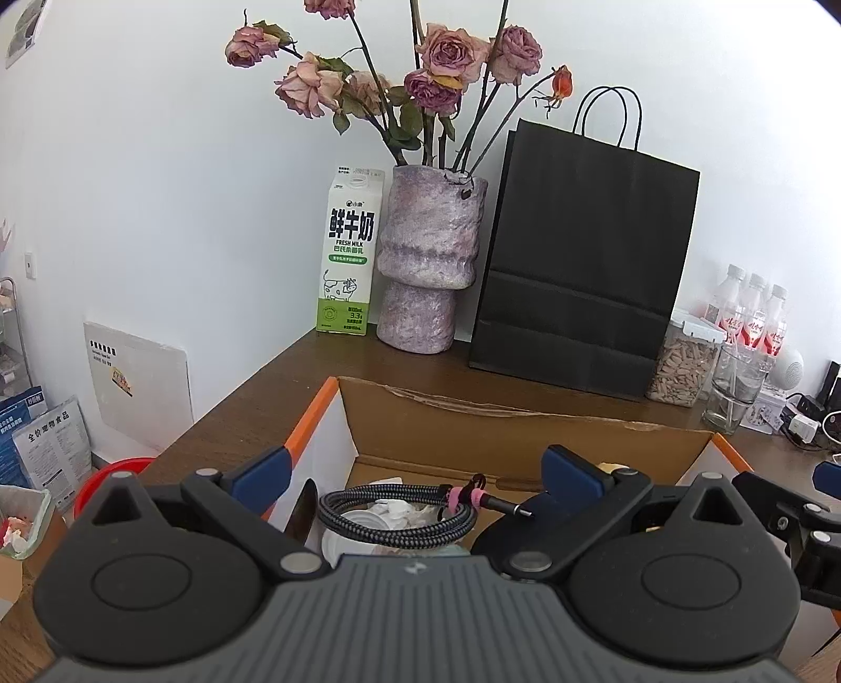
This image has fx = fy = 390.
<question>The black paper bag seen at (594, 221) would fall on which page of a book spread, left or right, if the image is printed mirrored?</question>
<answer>left</answer>
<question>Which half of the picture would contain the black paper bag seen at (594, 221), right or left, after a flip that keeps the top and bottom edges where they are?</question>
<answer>left</answer>
